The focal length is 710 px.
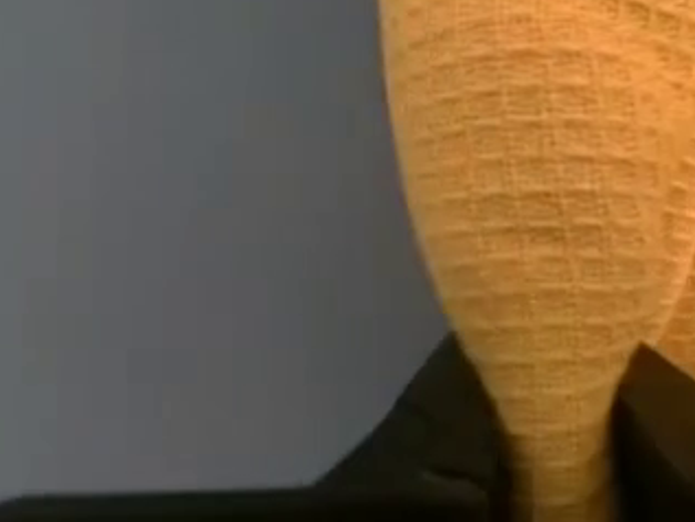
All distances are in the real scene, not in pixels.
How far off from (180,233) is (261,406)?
3.2cm

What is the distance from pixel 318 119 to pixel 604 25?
5.2 cm

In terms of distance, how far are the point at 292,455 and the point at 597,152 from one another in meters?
0.07

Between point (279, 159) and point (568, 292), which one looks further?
point (279, 159)

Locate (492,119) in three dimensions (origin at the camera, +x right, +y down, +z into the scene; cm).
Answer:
(1.7, -1.7, 8.1)

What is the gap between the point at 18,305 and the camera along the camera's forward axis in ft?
0.45

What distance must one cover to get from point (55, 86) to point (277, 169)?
4.2cm

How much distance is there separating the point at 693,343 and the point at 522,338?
36 millimetres

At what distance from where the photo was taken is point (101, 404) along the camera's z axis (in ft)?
0.44

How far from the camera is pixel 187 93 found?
0.12m

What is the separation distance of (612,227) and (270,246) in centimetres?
6.1

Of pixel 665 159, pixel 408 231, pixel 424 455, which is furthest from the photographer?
pixel 408 231

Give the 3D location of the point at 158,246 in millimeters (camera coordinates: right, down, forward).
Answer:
(-31, -3, 129)

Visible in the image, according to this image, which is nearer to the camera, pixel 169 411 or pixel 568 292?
pixel 568 292

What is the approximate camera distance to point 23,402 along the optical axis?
0.457 ft

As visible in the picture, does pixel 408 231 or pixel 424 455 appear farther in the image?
pixel 408 231

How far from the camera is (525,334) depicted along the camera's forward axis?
81mm

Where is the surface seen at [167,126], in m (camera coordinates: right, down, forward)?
(-0.030, -0.023, 0.126)

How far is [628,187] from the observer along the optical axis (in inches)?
3.16

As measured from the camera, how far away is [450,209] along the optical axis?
8.5 cm

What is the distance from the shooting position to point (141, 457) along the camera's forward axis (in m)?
0.13

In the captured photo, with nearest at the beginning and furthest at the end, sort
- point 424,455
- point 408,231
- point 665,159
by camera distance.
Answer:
1. point 424,455
2. point 665,159
3. point 408,231

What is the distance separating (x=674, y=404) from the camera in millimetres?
71
